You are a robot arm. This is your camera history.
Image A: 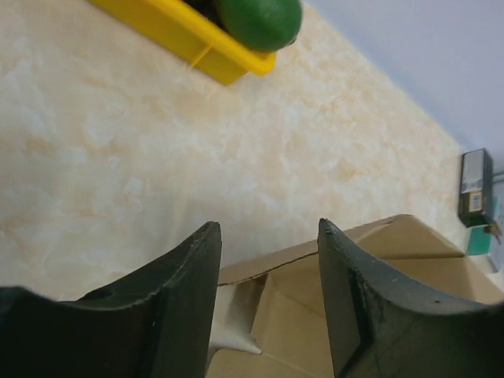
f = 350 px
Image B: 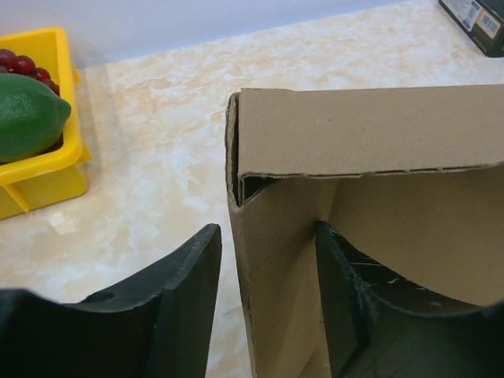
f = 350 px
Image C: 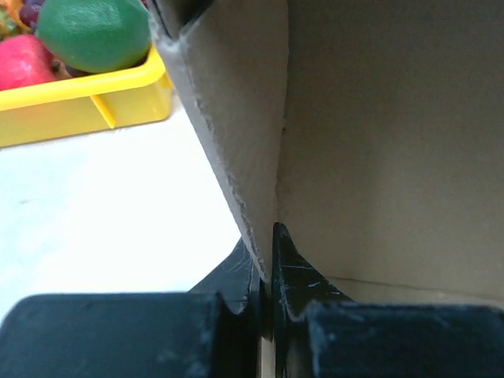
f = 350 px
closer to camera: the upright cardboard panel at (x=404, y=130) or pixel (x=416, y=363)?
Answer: Pixel (x=416, y=363).
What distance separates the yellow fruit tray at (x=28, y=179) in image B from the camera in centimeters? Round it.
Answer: 30 cm.
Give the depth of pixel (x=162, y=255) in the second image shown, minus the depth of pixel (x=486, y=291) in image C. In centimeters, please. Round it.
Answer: 10 cm.
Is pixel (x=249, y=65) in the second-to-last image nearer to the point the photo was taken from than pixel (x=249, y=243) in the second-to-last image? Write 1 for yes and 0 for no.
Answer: 0
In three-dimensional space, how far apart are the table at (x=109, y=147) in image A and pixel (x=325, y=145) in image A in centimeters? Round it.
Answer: 28 cm.
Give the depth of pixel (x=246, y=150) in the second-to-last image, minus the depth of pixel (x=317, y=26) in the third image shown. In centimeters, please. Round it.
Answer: -2 cm.
